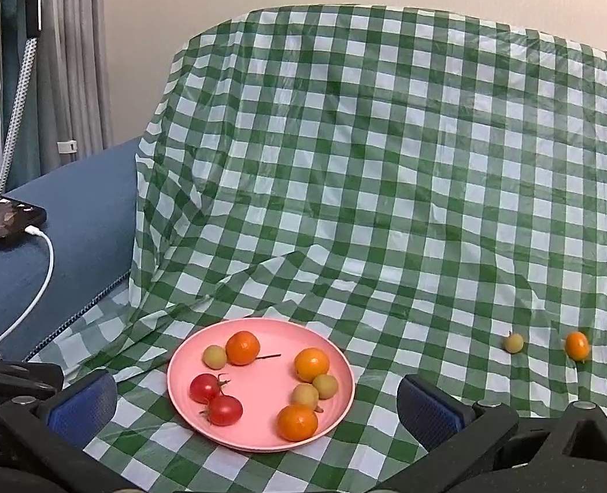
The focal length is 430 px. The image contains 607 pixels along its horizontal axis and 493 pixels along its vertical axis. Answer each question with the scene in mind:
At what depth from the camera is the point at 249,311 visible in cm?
58.6

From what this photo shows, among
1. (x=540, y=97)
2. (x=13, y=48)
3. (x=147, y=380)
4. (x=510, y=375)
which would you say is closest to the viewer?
(x=147, y=380)

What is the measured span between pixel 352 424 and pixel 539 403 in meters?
0.243

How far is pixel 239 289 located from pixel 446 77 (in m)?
0.528

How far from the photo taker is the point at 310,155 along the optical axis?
0.761 meters

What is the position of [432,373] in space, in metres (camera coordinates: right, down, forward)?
(0.160, 0.152, 0.499)

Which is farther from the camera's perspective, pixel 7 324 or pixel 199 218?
pixel 199 218

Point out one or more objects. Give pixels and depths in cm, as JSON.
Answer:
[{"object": "small green fruit", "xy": [514, 342], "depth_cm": 53.5}, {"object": "pink plate", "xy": [181, 390], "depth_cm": 43.0}, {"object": "checked cloth", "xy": [436, 147], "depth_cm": 72.2}, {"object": "small orange fruit", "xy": [577, 345], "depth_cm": 51.5}]

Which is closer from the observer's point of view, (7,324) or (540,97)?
(7,324)

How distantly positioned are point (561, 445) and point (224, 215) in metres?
0.697

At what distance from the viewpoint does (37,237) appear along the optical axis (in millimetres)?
421

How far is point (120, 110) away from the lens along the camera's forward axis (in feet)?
3.743

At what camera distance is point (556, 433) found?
0.071 metres

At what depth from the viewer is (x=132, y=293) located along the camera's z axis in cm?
50.6

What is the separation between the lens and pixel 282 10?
30.93 inches

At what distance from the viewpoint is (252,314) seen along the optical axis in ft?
1.867

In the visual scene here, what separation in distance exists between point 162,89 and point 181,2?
24.9 centimetres

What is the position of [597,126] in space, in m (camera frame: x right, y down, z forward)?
(0.554, -0.230, 0.649)
